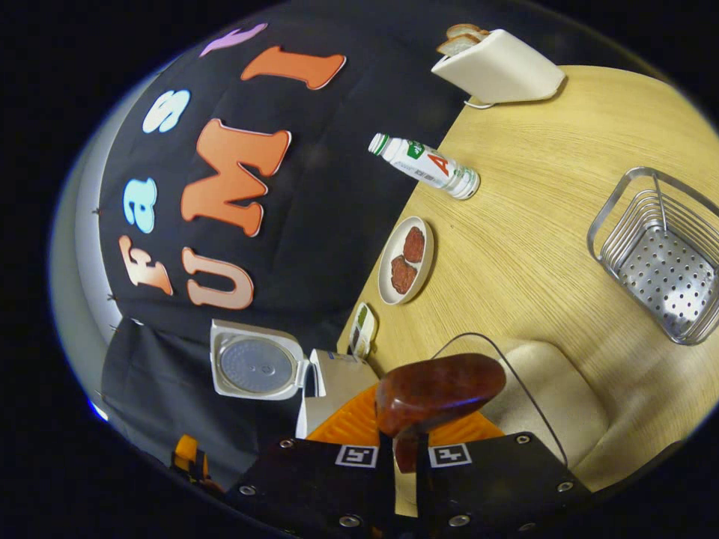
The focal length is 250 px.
Of the cooker at 336,378 and the spot at 415,194, the more distant from the viewpoint is the spot at 415,194.
From where the picture was taken, the spot at 319,336 is about 44.0 in away.
Looking through the camera, the spot at 542,144 is about 8.7 in away.
The range from the camera to the spot at 278,346 is 20.7 in.
The camera sees the spot at 501,156 at a depth of 12.2 in.
Given the spot at 554,257 and the spot at 362,433, the farther one from the lens is the spot at 554,257.
